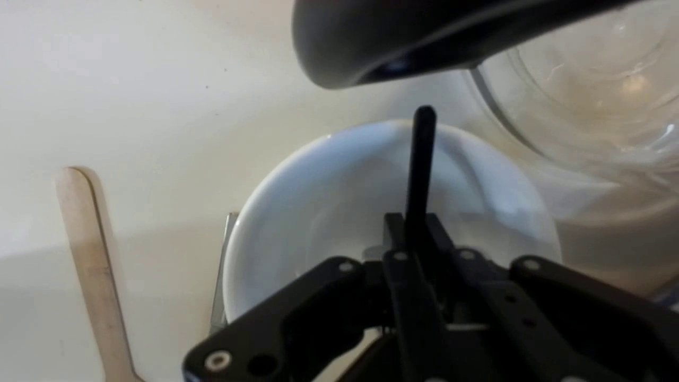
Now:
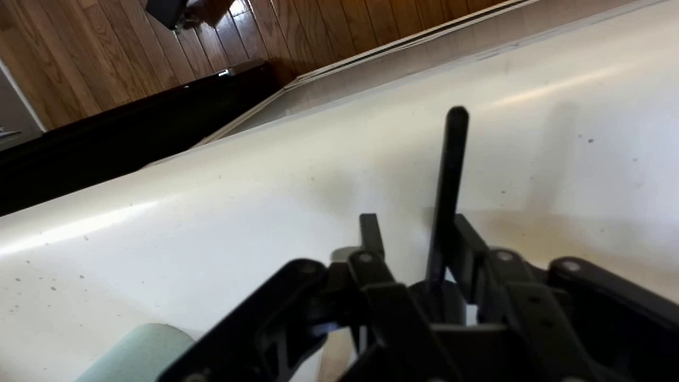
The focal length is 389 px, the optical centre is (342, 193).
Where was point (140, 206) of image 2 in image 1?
out of view
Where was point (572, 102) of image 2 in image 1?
out of view
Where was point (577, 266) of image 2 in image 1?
on the gripper
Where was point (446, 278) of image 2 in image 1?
moved
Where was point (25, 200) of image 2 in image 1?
out of view
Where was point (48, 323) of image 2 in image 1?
out of view
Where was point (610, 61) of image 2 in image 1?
out of view
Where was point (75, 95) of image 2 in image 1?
out of view
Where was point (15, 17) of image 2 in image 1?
out of view
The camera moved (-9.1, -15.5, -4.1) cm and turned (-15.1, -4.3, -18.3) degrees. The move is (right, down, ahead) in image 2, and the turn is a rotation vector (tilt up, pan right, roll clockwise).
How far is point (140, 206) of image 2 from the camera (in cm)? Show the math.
In image 1: out of view, so can't triangulate
Estimated depth ~ 20.2 cm
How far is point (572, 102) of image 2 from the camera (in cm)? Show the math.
In image 1: out of view, so can't triangulate
Estimated depth ~ 14.6 cm
